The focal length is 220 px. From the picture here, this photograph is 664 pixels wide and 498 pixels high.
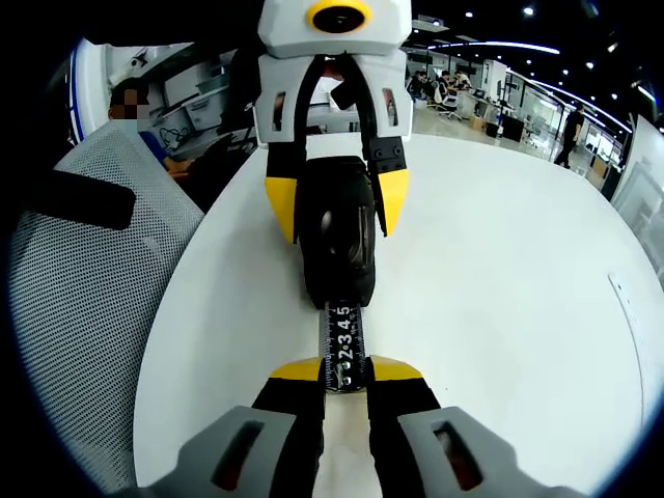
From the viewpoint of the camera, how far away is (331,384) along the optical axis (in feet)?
0.341

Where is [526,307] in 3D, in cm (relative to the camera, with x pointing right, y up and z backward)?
(16.5, -4.7, -13.9)

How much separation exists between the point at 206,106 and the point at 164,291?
130.9cm

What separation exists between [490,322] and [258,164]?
0.395m

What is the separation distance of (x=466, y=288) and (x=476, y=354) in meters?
0.057

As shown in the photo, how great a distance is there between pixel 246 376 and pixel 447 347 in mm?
138

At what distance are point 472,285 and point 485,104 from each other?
15.968 ft

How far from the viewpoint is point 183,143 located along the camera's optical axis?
98.9cm

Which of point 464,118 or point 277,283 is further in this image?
point 464,118

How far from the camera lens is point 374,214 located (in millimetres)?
124

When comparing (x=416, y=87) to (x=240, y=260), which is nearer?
(x=240, y=260)

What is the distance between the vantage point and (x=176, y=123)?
909 mm

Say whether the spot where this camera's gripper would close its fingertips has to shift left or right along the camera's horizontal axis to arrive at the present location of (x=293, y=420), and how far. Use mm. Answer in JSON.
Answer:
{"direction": "left", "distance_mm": 19}

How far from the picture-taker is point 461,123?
10.519 ft

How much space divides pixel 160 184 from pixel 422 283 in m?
0.314

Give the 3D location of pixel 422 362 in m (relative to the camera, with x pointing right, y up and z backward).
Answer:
(0.054, -0.070, -0.124)

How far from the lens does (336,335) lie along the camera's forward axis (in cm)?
12.3

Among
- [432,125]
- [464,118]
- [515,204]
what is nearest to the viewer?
[515,204]

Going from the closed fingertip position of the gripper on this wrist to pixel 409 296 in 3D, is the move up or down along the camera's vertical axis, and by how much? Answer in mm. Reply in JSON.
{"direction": "up", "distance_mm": 30}

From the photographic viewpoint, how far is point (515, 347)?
11.9 cm

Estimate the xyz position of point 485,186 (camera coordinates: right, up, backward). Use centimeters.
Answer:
(22.4, 10.6, -27.6)

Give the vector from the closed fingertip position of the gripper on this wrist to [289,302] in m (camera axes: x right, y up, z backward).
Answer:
(-0.042, 0.025, -0.036)

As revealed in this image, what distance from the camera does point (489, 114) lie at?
283.8 centimetres

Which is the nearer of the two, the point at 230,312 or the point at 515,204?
the point at 230,312

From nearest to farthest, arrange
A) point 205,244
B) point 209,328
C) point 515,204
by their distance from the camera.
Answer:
point 209,328 → point 205,244 → point 515,204

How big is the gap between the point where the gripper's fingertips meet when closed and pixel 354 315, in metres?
0.025

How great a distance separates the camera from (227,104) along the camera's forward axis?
89.8 cm
